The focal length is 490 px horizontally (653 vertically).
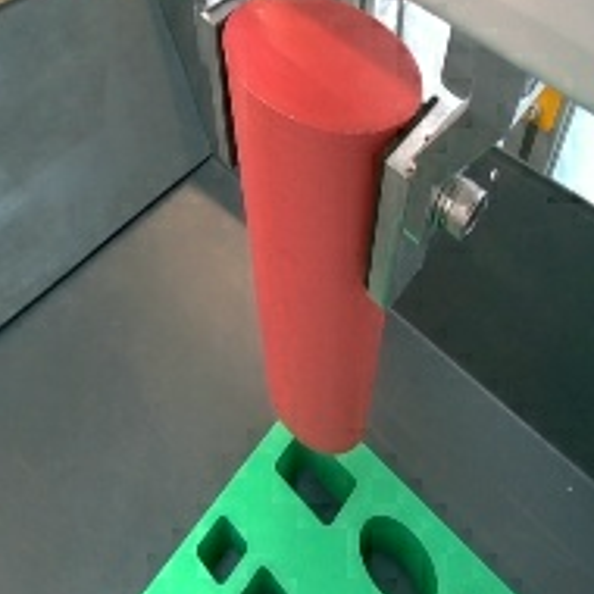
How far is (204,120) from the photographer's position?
592 mm

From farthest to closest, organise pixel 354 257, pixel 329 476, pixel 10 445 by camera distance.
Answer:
pixel 10 445 > pixel 329 476 > pixel 354 257

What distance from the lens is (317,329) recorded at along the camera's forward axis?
0.526 ft

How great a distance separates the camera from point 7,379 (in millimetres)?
449

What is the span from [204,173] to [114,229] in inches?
4.73

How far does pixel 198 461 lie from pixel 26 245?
25.4cm

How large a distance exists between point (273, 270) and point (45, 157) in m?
0.449

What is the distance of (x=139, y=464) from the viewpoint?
408mm

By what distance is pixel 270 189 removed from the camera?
12.7 centimetres

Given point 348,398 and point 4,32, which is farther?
point 4,32

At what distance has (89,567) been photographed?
367mm

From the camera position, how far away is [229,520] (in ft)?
1.098

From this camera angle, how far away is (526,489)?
15.64 inches

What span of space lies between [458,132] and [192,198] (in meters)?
0.493

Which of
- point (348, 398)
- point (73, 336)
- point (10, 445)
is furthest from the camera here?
point (73, 336)

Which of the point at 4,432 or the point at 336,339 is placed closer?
the point at 336,339

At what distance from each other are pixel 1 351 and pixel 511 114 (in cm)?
49.8

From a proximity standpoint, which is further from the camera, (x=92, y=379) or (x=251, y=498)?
(x=92, y=379)

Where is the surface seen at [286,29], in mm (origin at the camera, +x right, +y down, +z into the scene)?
(-3, -52, 126)

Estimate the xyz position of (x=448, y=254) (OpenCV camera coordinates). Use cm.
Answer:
(12.8, -2.7, 41.4)

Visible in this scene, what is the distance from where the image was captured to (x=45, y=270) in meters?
0.499

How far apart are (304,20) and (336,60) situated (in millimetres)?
16

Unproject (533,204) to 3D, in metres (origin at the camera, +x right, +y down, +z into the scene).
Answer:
(0.167, -0.049, 0.348)
